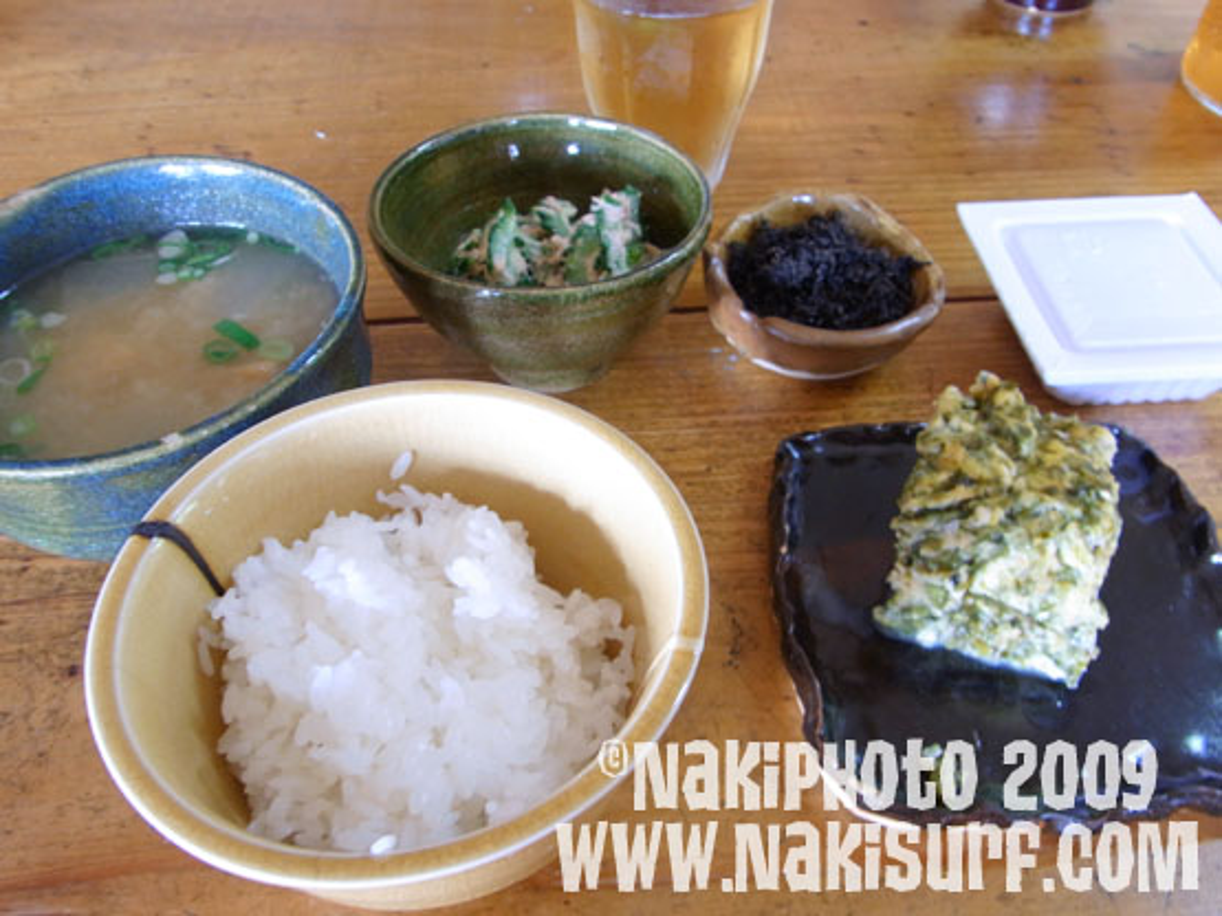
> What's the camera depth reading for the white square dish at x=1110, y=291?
0.425 meters
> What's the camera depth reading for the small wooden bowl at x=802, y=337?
0.386 meters
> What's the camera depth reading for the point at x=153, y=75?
0.576 meters
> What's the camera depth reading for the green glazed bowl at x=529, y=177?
0.428 meters
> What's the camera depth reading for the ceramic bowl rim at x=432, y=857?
0.248 meters
